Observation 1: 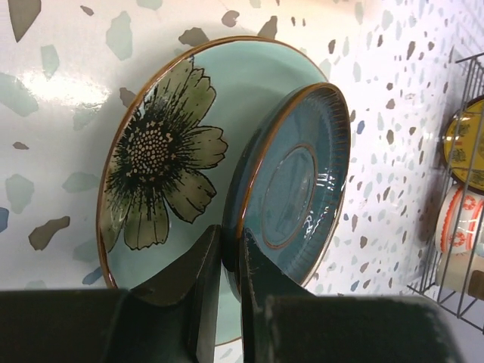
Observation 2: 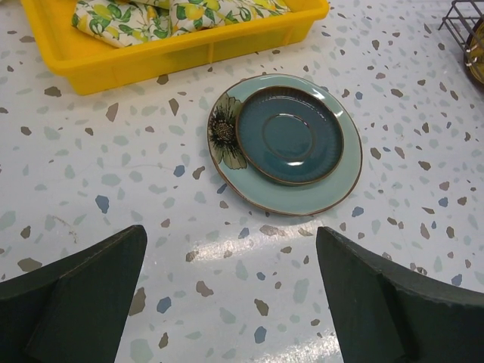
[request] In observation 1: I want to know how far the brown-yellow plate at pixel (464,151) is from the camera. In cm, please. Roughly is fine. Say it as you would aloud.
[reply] forty-four centimetres
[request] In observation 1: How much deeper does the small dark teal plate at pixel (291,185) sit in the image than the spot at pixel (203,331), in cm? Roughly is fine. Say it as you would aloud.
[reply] eleven centimetres
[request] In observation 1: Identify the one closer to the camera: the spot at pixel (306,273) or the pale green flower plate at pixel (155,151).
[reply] the pale green flower plate at pixel (155,151)
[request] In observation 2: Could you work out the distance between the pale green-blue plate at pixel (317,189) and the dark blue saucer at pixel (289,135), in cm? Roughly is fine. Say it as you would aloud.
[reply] eight centimetres
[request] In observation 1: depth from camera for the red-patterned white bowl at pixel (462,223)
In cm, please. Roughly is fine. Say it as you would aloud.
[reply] forty-two centimetres
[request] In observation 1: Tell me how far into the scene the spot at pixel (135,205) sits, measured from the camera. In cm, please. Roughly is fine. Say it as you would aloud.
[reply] fifteen centimetres
